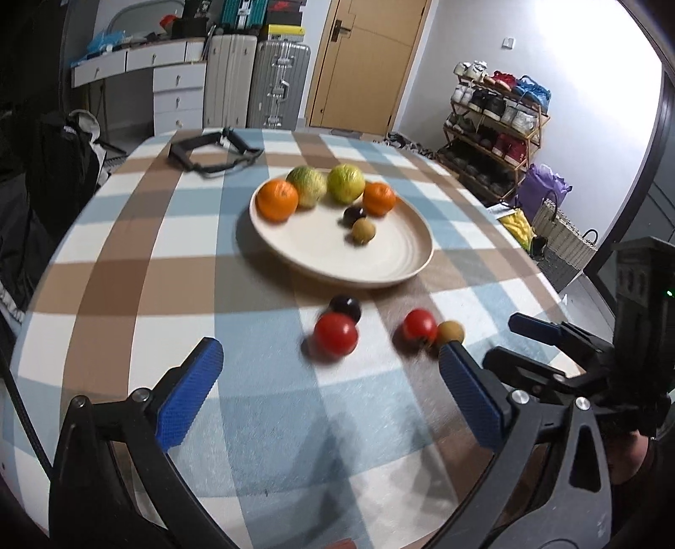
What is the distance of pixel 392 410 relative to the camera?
0.504ft

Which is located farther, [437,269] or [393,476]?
[437,269]

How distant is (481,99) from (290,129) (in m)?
1.303

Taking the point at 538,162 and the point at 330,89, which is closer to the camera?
the point at 538,162

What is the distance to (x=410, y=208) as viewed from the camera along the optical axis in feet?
1.016

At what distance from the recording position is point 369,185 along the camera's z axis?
0.309 meters

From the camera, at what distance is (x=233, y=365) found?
15.4 cm

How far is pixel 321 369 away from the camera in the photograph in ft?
0.548

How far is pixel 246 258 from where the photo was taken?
22.6 centimetres

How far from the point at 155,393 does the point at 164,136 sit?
0.547 metres

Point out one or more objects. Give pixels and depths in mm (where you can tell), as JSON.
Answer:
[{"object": "cream plate", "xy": [380, 279]}, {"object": "small brown fruit", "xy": [364, 230], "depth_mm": 255}, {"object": "dark plum", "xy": [346, 307], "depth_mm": 183}, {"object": "red tomato", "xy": [336, 334], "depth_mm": 160}]

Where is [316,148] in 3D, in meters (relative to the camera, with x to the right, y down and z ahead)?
(-0.028, -0.226, 0.471)

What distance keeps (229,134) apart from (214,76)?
1.335 m

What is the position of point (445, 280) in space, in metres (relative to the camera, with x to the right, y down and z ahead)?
(0.126, 0.018, 0.266)

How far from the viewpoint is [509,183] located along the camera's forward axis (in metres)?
1.301

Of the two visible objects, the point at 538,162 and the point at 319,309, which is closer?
the point at 319,309

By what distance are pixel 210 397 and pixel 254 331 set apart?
5.9 cm

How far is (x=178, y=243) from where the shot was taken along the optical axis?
218mm
